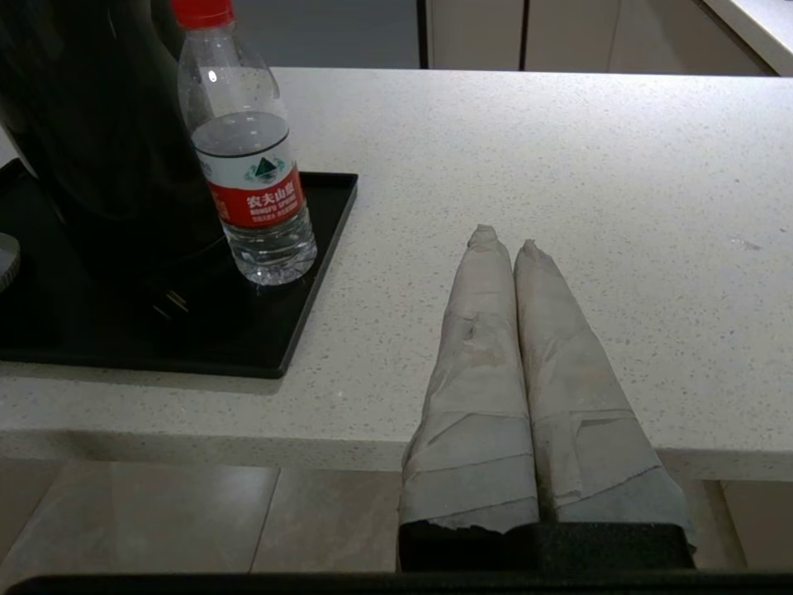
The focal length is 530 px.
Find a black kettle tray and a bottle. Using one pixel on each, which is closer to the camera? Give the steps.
Black kettle tray: at (57, 321), depth ≈ 39.6 cm
Bottle: at (234, 112), depth ≈ 33.4 cm
Compare the depths: 33.4 < 39.6
Closer: bottle
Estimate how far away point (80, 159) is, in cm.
35.6
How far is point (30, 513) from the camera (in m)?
1.129
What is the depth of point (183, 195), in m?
0.403
